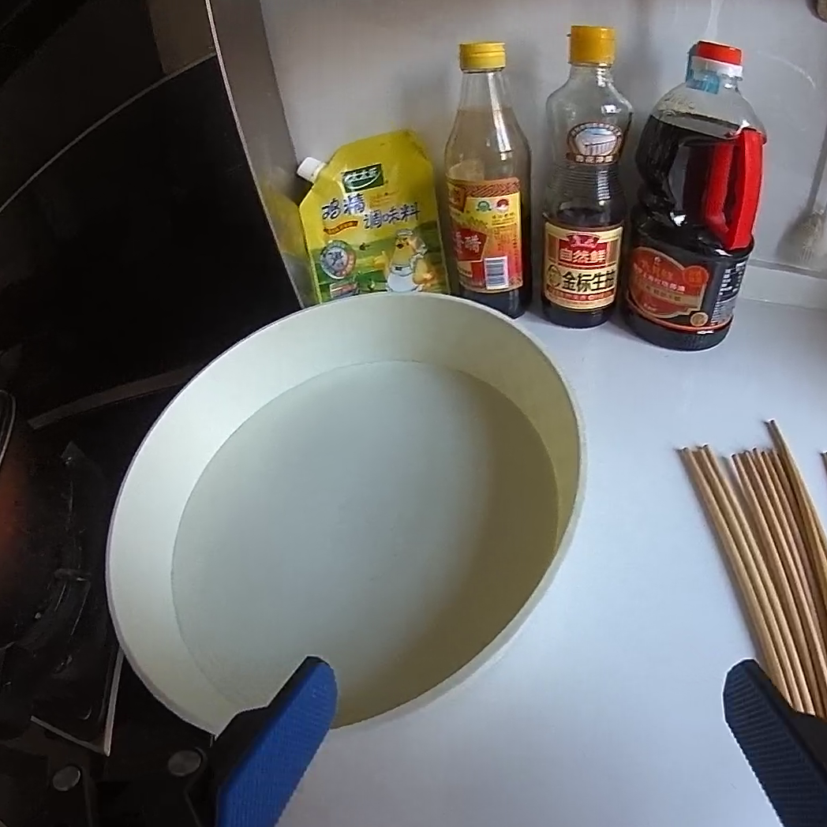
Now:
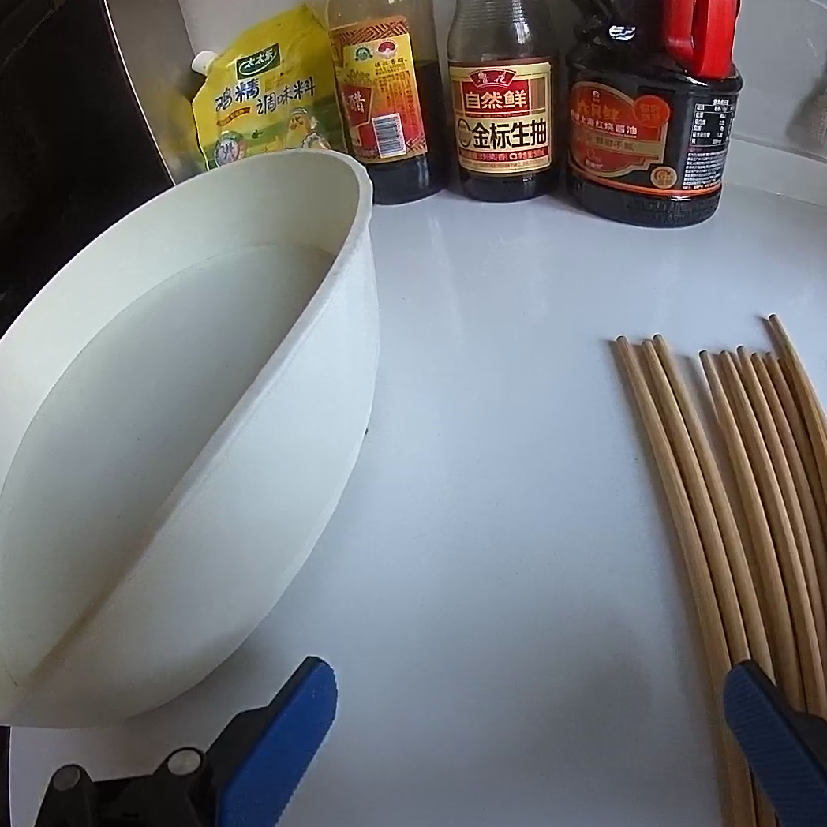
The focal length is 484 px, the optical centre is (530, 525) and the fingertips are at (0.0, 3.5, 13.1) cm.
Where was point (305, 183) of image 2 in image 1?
[456, 321]
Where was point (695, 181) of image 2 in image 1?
[718, 319]
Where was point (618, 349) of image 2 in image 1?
[684, 456]
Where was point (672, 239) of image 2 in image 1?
[700, 361]
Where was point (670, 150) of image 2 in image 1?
[705, 301]
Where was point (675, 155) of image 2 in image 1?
[708, 304]
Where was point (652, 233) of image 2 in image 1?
[683, 355]
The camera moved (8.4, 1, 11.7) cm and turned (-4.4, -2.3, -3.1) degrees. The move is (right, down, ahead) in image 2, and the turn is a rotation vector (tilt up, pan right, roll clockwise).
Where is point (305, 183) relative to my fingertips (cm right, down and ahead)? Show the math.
Same point in image 1: (456, 321)
Lens distortion: too large to triangulate
Estimated depth: about 16.9 cm
Right of the camera: about -10.7 cm
Down from the camera: about -16.3 cm
From the fingertips = (right, down, depth) - fingertips = (-10.7, -16.3, 16.9) - (0.0, 3.5, 13.1) = (-10.7, -19.8, 3.8) cm
Is that point where the fingertips would close? no
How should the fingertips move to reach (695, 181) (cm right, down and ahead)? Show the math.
Same point in image 1: (718, 319)
Lens distortion: too large to triangulate
Estimated depth: about 21.2 cm
Right of the camera: about 9.4 cm
Down from the camera: about -19.6 cm
From the fingertips = (right, down, depth) - fingertips = (9.4, -19.6, 21.2) - (0.0, 3.5, 13.1) = (9.4, -23.1, 8.1) cm
Is that point where the fingertips would close? no
